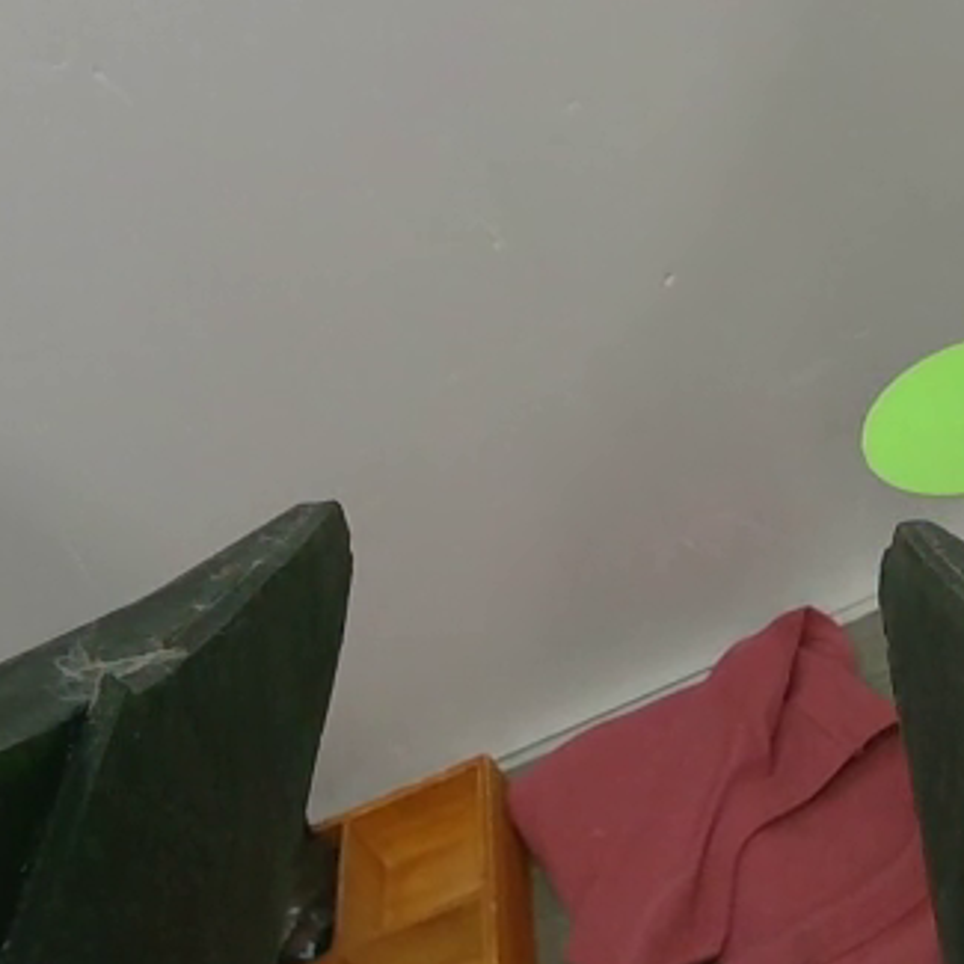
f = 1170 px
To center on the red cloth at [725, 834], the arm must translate right.
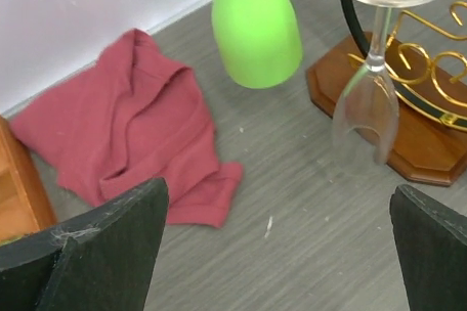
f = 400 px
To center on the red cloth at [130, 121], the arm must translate left.
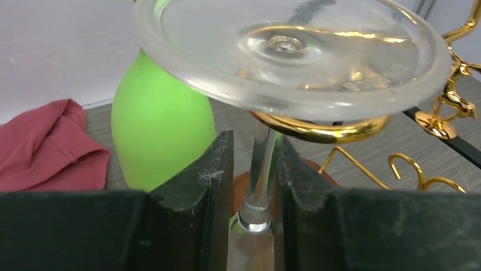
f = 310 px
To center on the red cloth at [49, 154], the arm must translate left.
